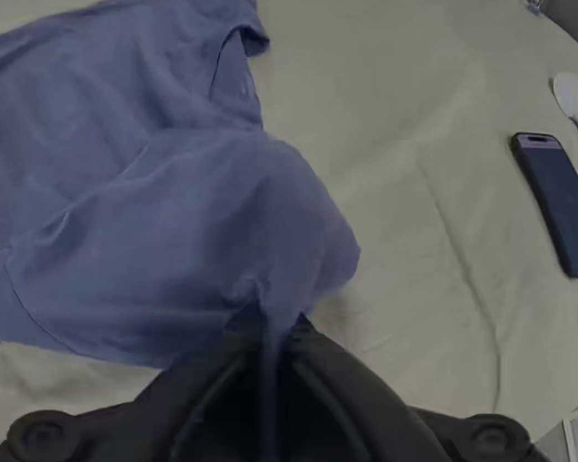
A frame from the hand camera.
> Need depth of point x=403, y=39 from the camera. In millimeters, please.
308 millimeters
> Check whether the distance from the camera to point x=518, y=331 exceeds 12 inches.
no
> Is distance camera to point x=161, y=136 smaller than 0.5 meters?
yes
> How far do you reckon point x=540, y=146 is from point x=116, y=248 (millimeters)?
371 millimeters
